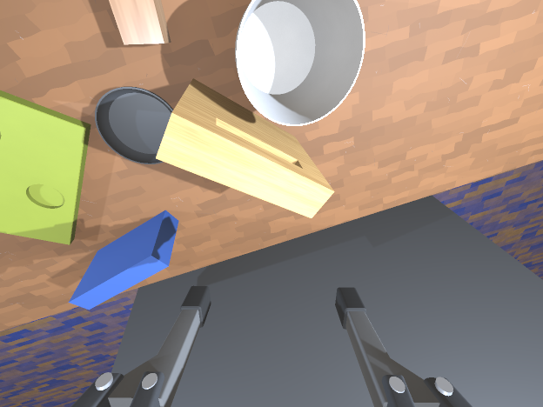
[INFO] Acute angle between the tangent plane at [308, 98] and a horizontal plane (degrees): 85
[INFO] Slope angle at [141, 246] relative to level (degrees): 90
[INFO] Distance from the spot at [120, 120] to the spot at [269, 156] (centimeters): 15.8
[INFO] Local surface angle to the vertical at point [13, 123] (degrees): 90
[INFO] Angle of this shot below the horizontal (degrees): 51
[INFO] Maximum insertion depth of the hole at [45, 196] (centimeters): 0.4
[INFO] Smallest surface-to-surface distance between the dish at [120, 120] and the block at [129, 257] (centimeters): 7.0
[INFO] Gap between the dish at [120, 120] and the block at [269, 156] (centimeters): 0.5
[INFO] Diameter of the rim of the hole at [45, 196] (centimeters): 3.1
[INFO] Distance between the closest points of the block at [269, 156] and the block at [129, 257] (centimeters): 12.6
